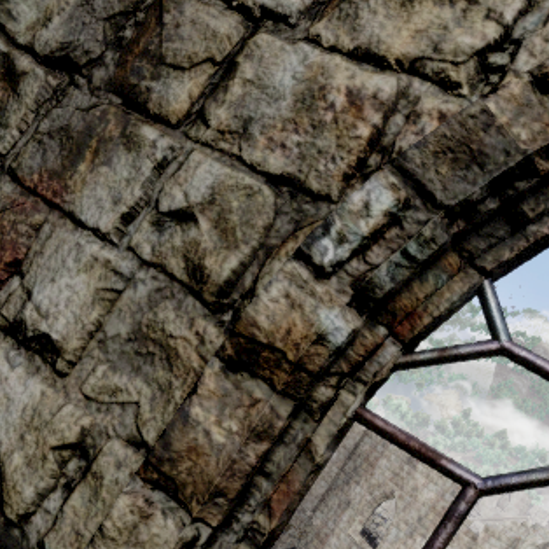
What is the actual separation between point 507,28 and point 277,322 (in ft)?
3.22

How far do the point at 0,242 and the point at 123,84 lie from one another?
0.65 metres

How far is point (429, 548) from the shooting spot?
1.34 meters

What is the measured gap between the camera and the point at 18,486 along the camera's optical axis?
1.55 meters

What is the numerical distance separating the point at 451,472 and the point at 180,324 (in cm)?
84

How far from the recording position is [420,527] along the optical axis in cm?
2564

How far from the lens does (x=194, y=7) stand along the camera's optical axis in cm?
196

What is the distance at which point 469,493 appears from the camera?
1362mm

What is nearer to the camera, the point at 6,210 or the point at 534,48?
the point at 534,48

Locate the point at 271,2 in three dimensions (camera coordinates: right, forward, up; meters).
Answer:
(-0.01, 1.86, 0.81)

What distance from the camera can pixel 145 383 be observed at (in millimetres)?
1537

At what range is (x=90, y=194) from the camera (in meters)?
1.83

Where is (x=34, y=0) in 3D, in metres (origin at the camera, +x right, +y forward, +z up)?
(-0.86, 2.21, 0.96)

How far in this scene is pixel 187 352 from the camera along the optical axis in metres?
1.53

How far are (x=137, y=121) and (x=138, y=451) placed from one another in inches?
40.7

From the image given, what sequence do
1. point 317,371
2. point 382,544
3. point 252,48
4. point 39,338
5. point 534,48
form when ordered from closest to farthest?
point 317,371, point 534,48, point 39,338, point 252,48, point 382,544

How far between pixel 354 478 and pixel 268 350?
30.7 meters

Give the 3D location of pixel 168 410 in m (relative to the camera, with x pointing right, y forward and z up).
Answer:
(-0.29, 1.49, -0.37)

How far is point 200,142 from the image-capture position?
1.77 meters

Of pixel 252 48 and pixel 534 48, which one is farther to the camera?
pixel 252 48

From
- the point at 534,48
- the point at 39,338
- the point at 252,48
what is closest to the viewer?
the point at 534,48

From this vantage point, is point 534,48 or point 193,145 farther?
point 193,145

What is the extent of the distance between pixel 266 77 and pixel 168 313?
760mm
